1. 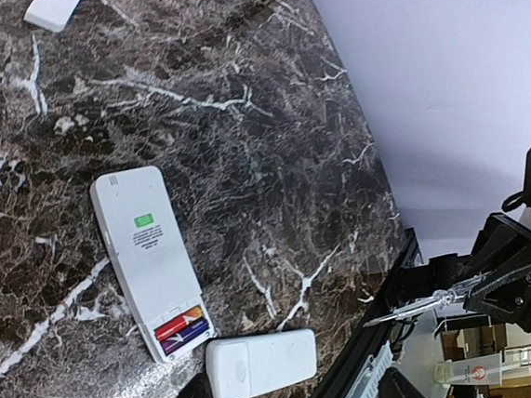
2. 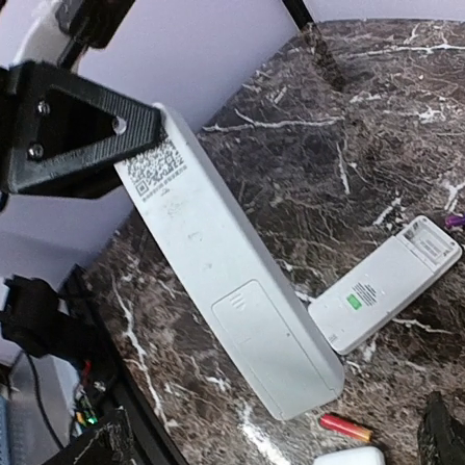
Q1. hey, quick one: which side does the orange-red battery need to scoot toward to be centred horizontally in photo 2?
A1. Left.

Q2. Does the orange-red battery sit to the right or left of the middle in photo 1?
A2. Left.

